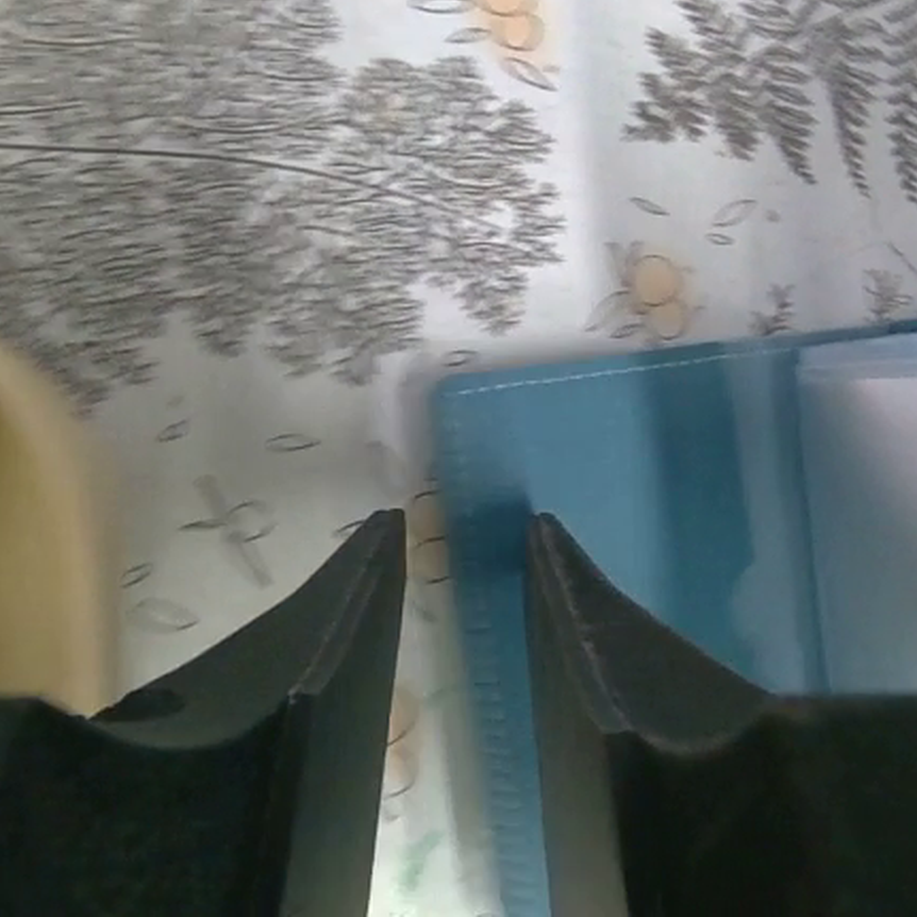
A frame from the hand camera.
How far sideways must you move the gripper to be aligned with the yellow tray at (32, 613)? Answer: About 6.9 cm to the left, I think.
